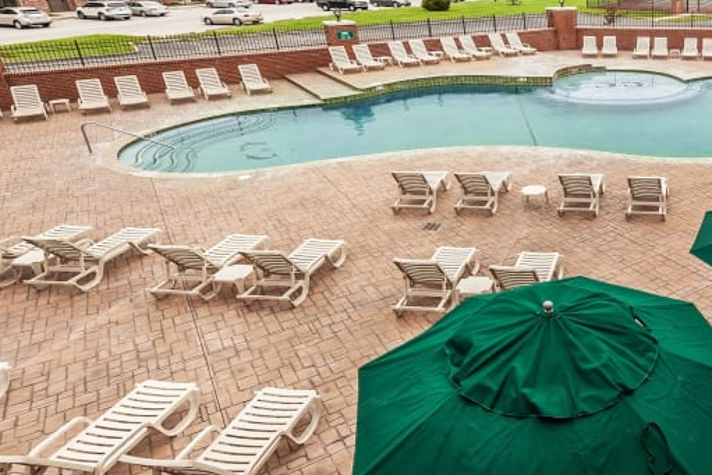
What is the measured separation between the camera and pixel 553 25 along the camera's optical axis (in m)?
26.7

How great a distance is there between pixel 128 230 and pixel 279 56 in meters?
15.8

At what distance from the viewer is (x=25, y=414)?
7.14 meters

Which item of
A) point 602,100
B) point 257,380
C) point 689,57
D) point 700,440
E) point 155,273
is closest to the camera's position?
point 700,440

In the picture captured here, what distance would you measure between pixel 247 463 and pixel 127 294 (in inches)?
192

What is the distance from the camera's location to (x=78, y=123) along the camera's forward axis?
67.5ft

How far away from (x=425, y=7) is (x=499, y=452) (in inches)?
1880

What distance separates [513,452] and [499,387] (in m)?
0.32

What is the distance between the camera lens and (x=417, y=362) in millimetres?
3578

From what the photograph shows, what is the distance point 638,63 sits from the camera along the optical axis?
2355 cm

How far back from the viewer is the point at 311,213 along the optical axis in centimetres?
1169

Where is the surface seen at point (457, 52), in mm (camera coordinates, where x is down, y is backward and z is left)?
(-7826, -25610, -4428)

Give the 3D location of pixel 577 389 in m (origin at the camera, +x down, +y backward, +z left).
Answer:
(0.76, -2.85, -1.11)

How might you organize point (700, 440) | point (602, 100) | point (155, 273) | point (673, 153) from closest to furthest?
point (700, 440)
point (155, 273)
point (673, 153)
point (602, 100)

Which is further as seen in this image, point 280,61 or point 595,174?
point 280,61

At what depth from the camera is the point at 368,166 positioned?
555 inches

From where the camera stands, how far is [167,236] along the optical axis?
1138cm

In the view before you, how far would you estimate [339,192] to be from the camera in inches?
499

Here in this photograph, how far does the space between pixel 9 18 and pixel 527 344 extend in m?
56.0

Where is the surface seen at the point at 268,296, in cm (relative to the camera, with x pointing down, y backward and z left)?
(81, -873, 112)

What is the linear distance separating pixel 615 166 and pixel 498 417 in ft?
35.4

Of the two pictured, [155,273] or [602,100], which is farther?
[602,100]
